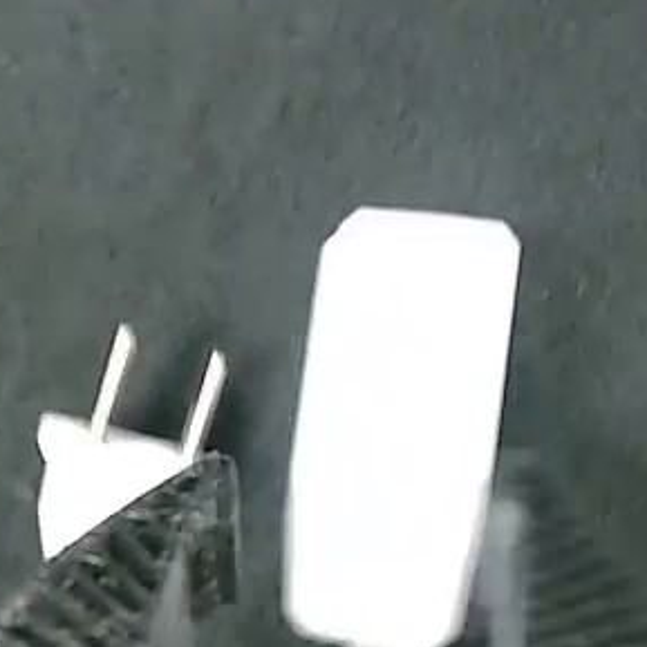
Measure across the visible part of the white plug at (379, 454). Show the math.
Real size ~ 2.5 cm
Endpoints: (293, 443), (490, 468)
Size in pixels = sqrt((490 - 293)**2 + (468 - 443)**2) = 199 px
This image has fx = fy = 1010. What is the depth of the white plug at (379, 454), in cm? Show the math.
Depth = focal length * real size / size in pixels = 1010 * 2.5 / 199 = 12.7 cm
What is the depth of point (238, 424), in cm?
14.7
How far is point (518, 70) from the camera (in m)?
0.152
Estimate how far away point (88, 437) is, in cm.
13.7
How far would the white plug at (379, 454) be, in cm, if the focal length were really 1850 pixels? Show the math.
Depth = focal length * real size / size in pixels = 1850 * 2.5 / 199 = 23.2 cm
